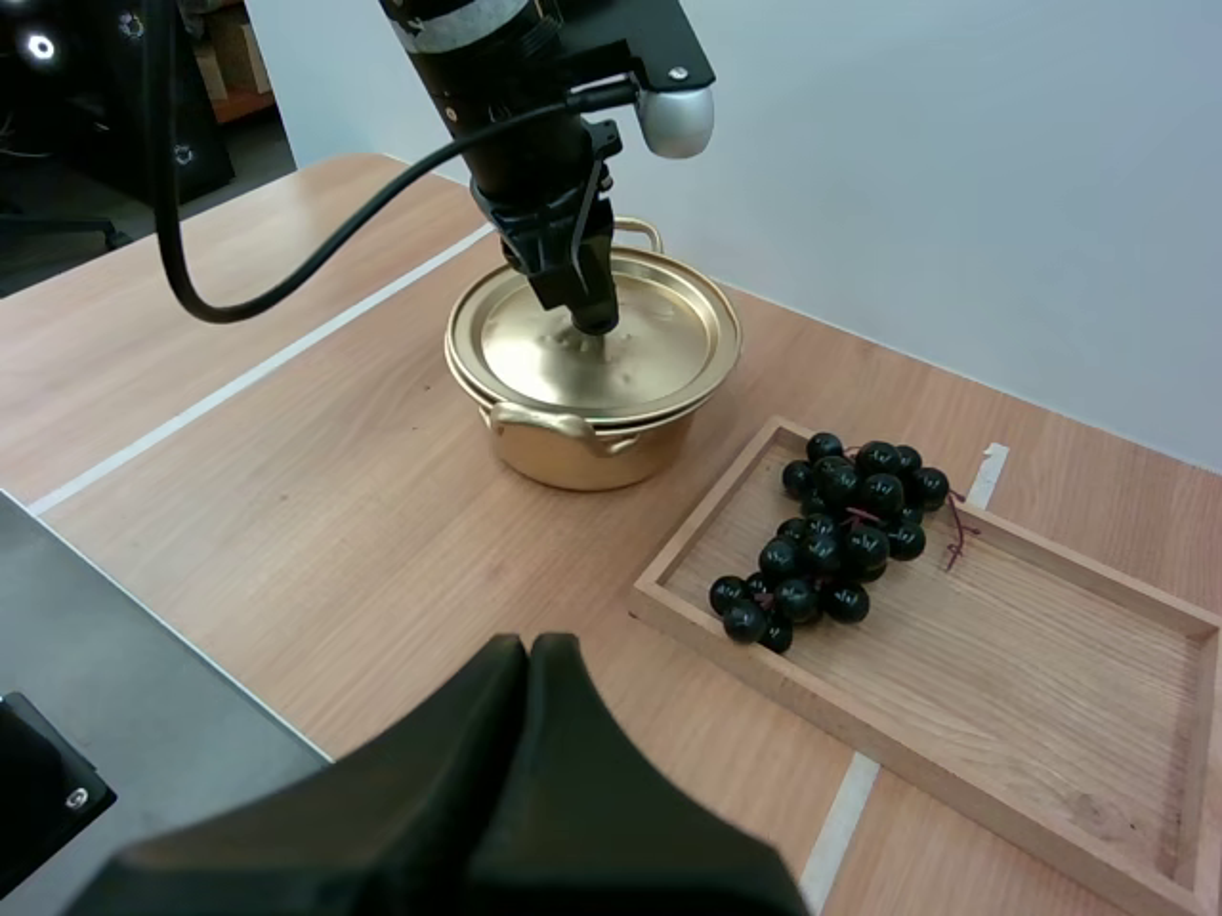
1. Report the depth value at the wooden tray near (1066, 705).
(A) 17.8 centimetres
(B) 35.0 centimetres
B
